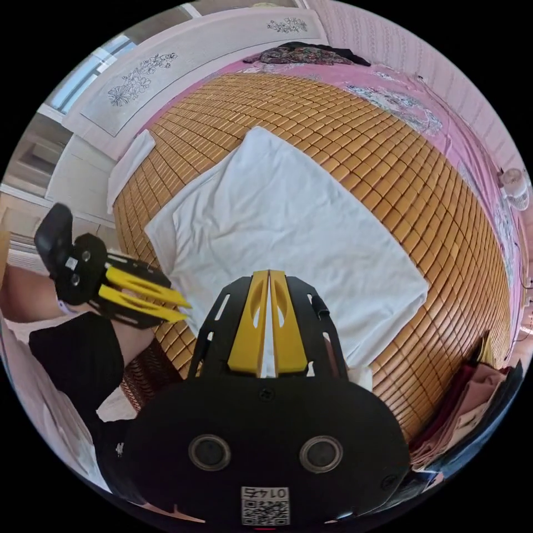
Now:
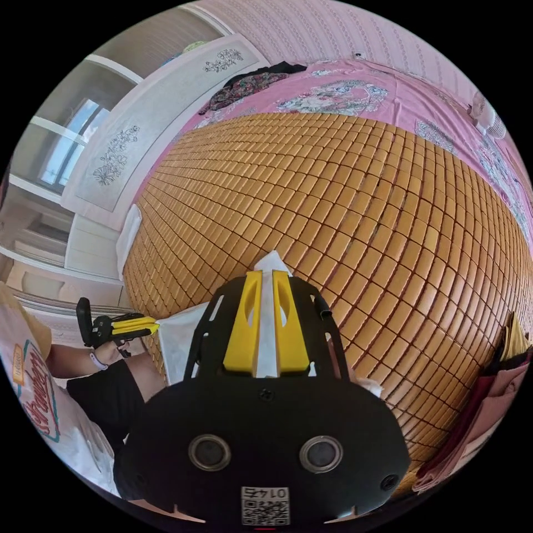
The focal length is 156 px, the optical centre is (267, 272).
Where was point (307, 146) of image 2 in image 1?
[380, 135]
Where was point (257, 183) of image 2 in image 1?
[334, 145]
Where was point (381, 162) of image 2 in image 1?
[434, 180]
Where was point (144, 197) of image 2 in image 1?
[159, 125]
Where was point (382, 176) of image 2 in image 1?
[434, 191]
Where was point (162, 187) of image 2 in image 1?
[190, 116]
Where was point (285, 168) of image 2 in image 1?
[361, 145]
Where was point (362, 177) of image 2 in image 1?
[422, 184]
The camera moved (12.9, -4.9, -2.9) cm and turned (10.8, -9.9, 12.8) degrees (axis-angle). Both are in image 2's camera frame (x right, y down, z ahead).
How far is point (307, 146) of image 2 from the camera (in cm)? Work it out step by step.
In image 1: (380, 135)
Lens distortion: too large to triangulate
Depth ≈ 23.7 cm
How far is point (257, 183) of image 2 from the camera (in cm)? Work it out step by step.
In image 1: (334, 145)
Lens distortion: too large to triangulate
Depth ≈ 26.5 cm
